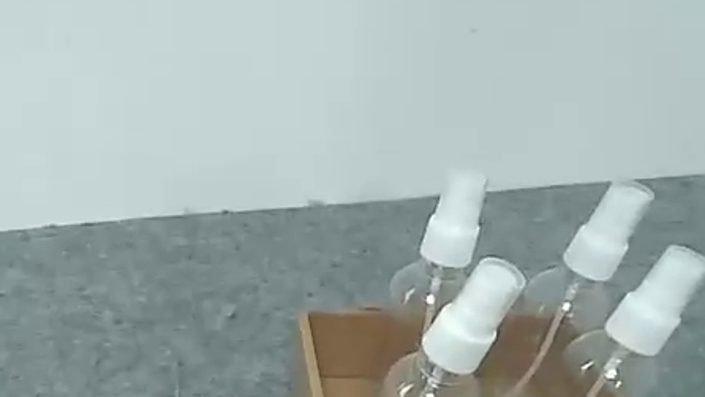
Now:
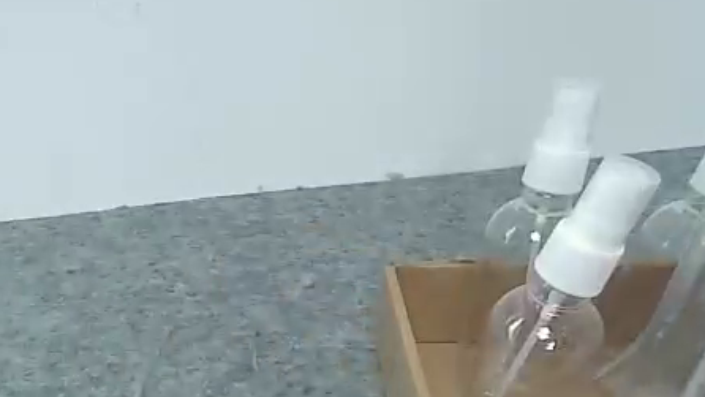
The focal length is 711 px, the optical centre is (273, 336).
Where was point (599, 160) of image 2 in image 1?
[502, 193]
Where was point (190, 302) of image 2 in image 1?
[116, 331]
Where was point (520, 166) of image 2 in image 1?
[431, 197]
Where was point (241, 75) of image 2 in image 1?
[170, 107]
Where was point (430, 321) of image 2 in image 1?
[340, 359]
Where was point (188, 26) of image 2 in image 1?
[119, 60]
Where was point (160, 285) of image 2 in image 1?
[88, 311]
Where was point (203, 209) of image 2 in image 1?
[130, 231]
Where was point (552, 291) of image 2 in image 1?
[436, 367]
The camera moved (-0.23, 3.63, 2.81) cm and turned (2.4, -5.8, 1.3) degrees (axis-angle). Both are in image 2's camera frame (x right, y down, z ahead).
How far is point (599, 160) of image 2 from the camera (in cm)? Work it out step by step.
Match in image 1: (502, 193)
Lens distortion: small
With the camera's turn undone = (502, 193) rotated by (-2.4, 5.8, -1.3) degrees = (579, 213)
Disparity in y = 213 − 160 = 53 px
Pixels from centre = 213 − 336 = -123 px
Depth = (focal length × move down − pixels from centre × move ahead) / disparity = (711 × 3.63 − (-123) × 2.81) / 53 = (2580.93 − (-345.63)) / 53 = 2926.56 / 53 = 55.2 cm
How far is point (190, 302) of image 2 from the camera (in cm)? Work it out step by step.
Match in image 1: (116, 331)
Lens distortion: small
With the camera's turn undone = (116, 331) rotated by (-2.4, 5.8, -1.3) degrees = (190, 363)
Disparity in y = 363 − 302 = 61 px
Pixels from centre = 363 − 336 = 27 px
Depth = (focal length × move down − pixels from centre × move ahead) / disparity = (711 × 3.63 − 27 × 2.81) / 61 = (2580.93 − 75.87) / 61 = 2505.06 / 61 = 41.1 cm
